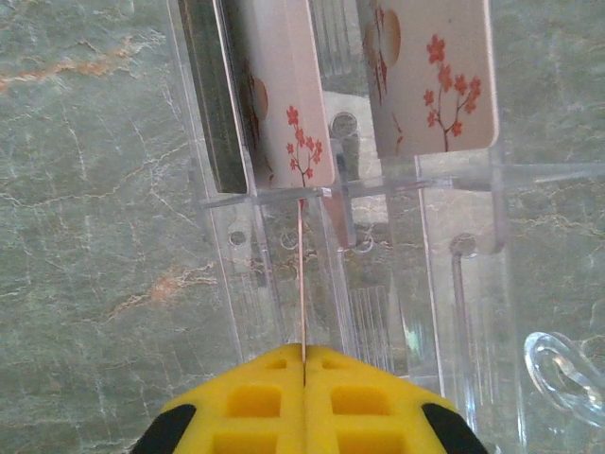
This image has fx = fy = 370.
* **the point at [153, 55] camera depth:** 6.0 inches
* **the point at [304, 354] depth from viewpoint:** 3.3 inches
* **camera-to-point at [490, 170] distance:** 6.3 inches
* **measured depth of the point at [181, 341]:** 6.9 inches
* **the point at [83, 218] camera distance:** 6.5 inches
